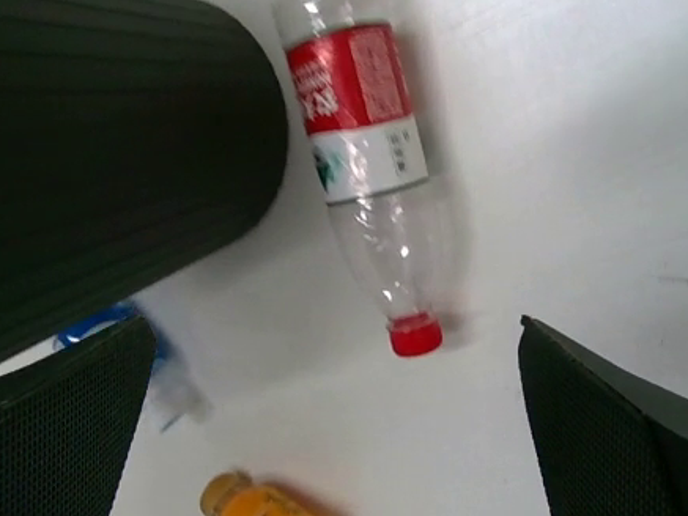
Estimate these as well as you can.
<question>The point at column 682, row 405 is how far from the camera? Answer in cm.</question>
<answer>9 centimetres.</answer>
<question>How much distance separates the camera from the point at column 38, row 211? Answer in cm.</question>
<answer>25 centimetres.</answer>
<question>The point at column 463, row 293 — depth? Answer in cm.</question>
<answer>39 centimetres.</answer>
